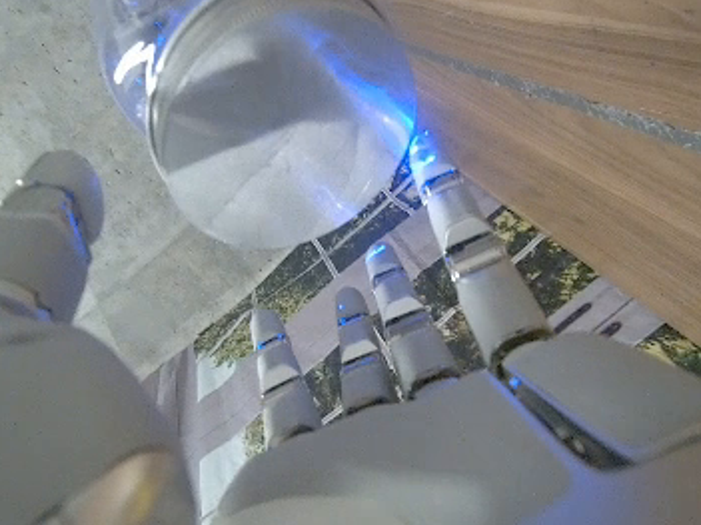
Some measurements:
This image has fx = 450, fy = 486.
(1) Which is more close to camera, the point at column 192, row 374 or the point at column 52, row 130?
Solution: The point at column 52, row 130
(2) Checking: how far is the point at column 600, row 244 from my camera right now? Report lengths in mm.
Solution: 556 mm
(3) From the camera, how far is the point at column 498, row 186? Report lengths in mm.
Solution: 750 mm
